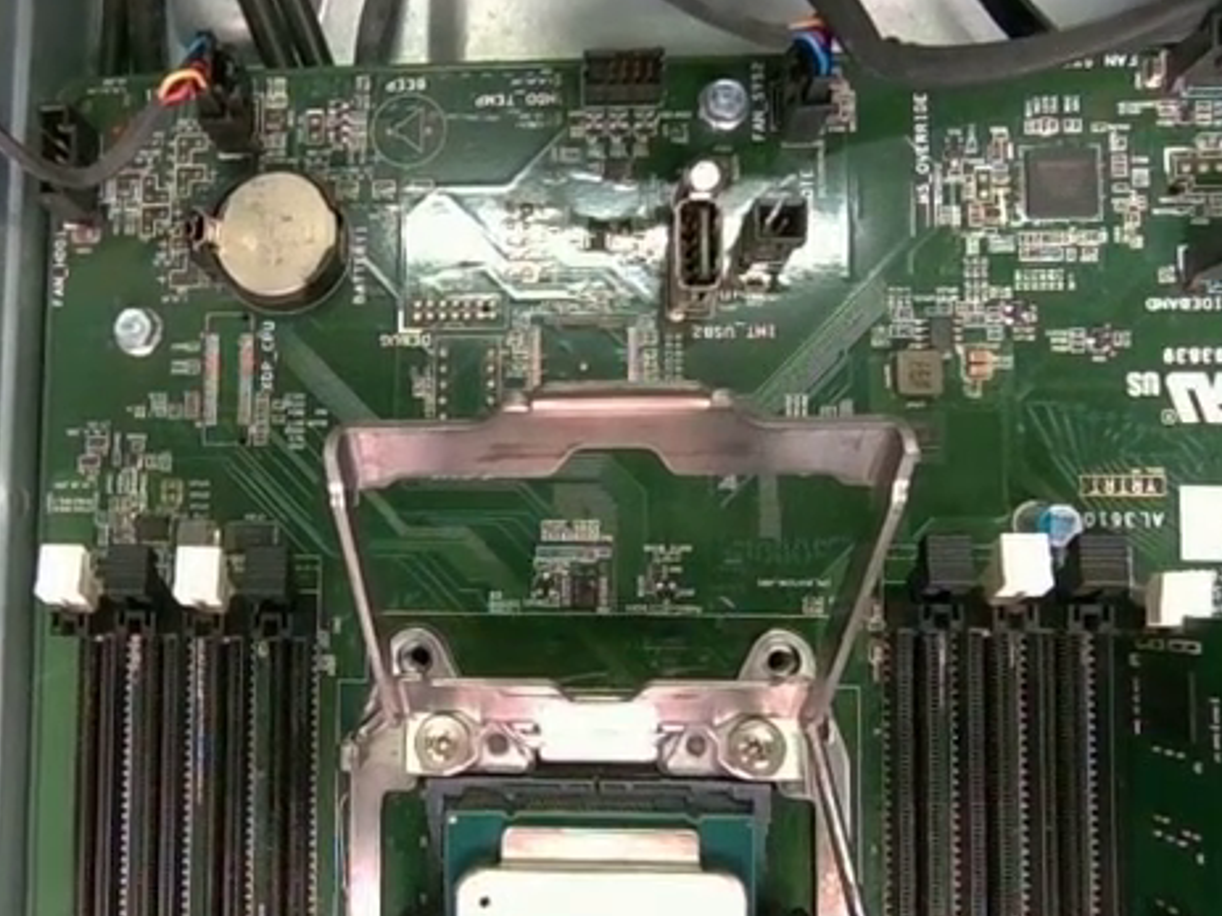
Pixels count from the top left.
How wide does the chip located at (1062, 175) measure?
1.1 centimetres.
